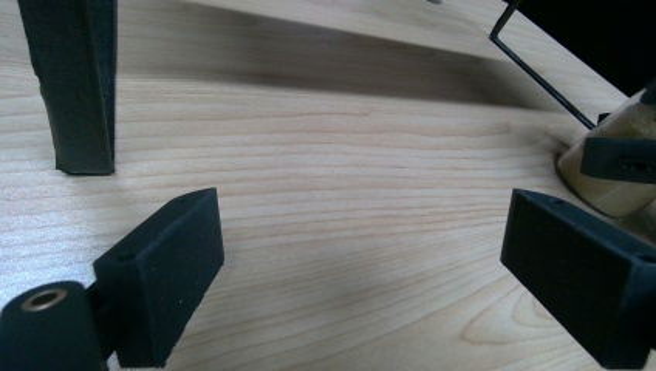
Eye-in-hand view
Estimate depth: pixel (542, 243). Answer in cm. Maybe 8.2 centimetres.
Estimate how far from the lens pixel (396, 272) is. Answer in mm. It's about 147 millimetres away.
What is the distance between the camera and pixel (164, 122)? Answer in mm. The depth is 154 millimetres.
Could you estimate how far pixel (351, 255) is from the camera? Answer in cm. It's roughly 14.4 centimetres from the lens.
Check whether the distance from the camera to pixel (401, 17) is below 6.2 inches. no
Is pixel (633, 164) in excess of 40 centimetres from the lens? no
